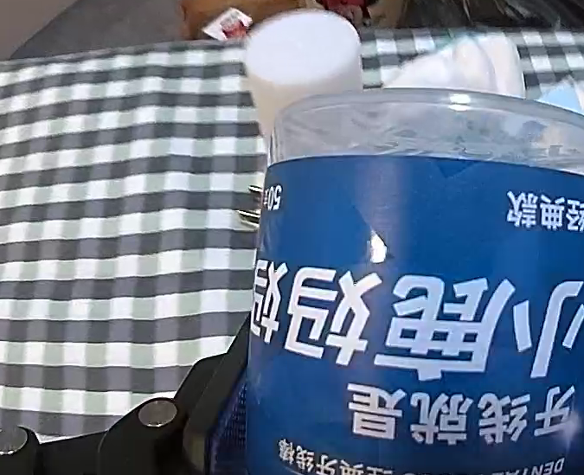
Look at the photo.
- Checking: how far is the point at (498,320) from my camera right now, in centimetres? Leave out the unit.
= 5.9
- Relative to the camera, is the point at (497,153) nearer than the checked counter at pixel (77,204)?
= Yep.
- Work out how far the checked counter at pixel (77,204) is from the point at (497,153). Use centimetres. Leave out the unit.
= 21.3
- Can you tell how far the point at (424,242) is from the camera, in centimetres? Leave out the unit.
= 6.0
- Where along the depth axis is the point at (336,9), counting from the camera, in centimetres? Leave out the unit.
= 85.3
- When you look at this photo, can you tell me which of the two, the point at (235,8) or the point at (271,50), is positioned farther away from the camera that took it?
= point at (235,8)
- What distance separates the point at (118,146) from the camera, in centimetres? Leave out the unit.
= 24.3
